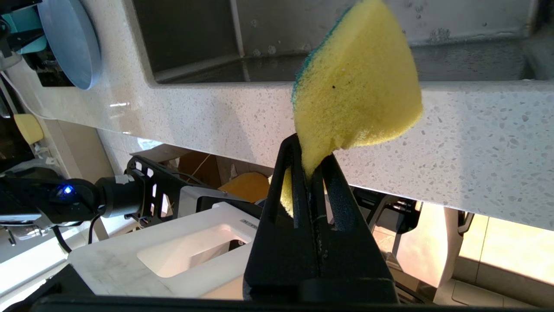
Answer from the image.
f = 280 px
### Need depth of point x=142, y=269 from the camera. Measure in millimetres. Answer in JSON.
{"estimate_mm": 291}

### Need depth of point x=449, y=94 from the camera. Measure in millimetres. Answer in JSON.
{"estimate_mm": 204}

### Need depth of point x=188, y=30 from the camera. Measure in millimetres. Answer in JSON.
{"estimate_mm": 510}

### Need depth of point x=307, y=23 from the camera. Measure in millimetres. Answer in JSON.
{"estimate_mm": 488}

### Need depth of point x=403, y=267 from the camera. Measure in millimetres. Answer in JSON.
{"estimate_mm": 1033}

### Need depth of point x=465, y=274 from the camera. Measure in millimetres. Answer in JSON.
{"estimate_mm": 1108}

